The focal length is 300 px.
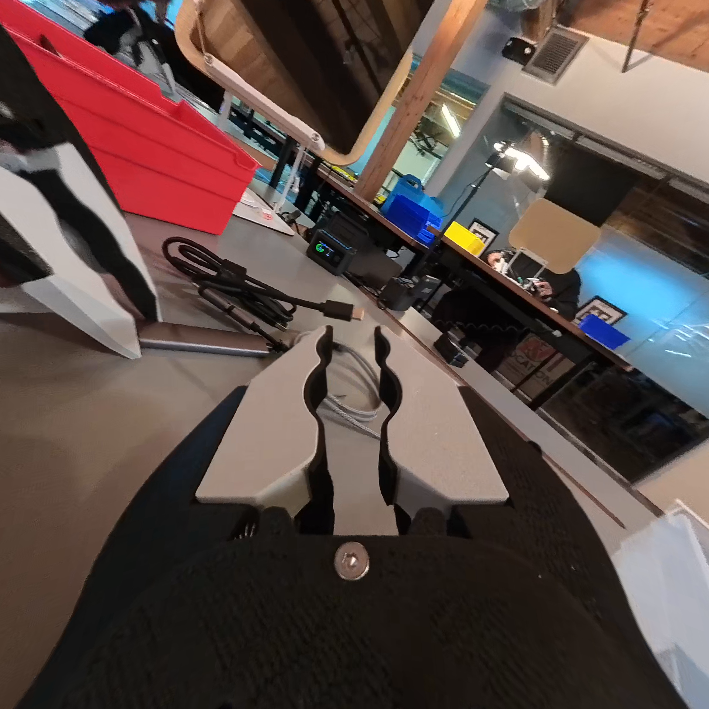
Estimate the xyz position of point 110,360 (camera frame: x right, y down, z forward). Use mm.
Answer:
(-140, 3, 171)

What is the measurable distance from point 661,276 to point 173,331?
4.10 metres

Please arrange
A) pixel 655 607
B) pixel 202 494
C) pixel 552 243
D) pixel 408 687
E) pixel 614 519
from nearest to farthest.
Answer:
1. pixel 408 687
2. pixel 202 494
3. pixel 655 607
4. pixel 614 519
5. pixel 552 243

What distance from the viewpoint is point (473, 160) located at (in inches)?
141.88

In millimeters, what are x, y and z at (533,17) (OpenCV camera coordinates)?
(1723, -3235, 2859)

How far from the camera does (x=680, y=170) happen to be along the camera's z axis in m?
2.66

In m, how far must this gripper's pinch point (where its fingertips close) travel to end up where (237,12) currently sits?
0.63

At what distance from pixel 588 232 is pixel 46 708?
1.79 metres

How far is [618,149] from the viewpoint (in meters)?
2.88

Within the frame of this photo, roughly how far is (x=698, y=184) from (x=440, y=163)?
2.40 meters

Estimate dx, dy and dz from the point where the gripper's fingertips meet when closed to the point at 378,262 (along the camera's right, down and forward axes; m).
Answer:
(0.053, -0.192, 0.511)

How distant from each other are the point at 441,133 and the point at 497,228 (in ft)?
4.71

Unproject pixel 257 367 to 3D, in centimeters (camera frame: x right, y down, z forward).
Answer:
(-7.6, 1.0, 23.6)

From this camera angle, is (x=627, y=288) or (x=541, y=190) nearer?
(x=541, y=190)

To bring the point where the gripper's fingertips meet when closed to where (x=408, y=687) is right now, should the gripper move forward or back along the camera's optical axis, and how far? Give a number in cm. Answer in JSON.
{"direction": "back", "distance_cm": 11.5}

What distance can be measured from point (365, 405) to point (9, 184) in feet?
0.81

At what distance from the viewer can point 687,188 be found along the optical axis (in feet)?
8.86

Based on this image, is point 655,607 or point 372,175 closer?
point 655,607

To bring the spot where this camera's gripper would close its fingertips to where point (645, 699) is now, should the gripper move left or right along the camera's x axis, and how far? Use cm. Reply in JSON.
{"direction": "right", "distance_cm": 3.8}

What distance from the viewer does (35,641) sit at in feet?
0.29

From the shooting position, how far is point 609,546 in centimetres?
33.1

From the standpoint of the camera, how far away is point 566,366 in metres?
3.42

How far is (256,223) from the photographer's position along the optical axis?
0.53 metres

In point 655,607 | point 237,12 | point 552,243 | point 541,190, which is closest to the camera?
point 655,607

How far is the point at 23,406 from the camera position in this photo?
5.14 inches

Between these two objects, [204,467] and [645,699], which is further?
[204,467]

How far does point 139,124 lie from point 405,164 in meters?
4.45
